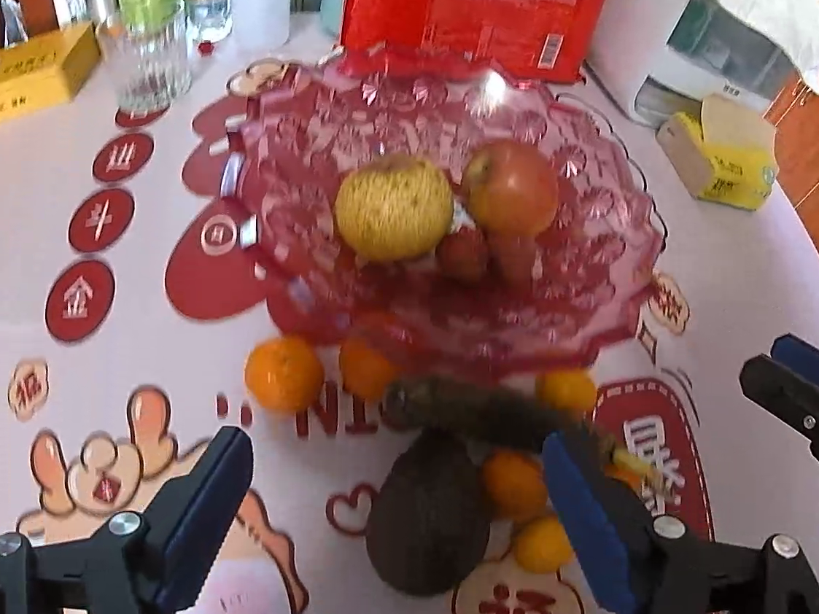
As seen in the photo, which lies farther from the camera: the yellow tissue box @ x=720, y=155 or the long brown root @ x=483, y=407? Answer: yellow tissue box
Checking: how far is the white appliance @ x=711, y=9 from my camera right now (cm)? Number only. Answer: 28.5
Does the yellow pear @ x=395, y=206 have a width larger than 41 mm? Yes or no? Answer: yes
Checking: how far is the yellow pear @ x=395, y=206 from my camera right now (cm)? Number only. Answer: 23.9
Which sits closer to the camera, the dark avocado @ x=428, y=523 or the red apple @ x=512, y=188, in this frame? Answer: dark avocado
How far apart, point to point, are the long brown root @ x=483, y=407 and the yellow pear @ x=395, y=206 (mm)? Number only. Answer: 115
